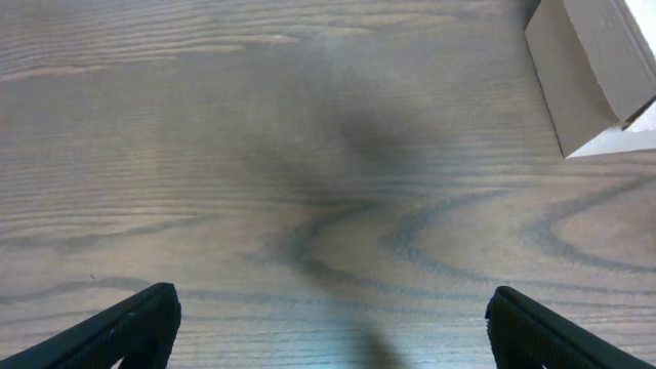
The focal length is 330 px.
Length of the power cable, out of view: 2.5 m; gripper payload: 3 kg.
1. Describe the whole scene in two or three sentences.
The camera looks down at a brownish-grey surface with a dark wood grain, which is mostly bare. Part of a grey and white cardboard box shows in the top right corner. Two black gripper fingers reach in from the bottom left and bottom right corners.
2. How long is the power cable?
The power cable is 2.5 m long.
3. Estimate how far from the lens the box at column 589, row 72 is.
Close to 23.2 cm.
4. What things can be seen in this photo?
A wood-grain surface, part of a cardboard box and two black gripper fingers are in view.
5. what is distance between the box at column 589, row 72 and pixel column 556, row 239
12.5 cm or so.
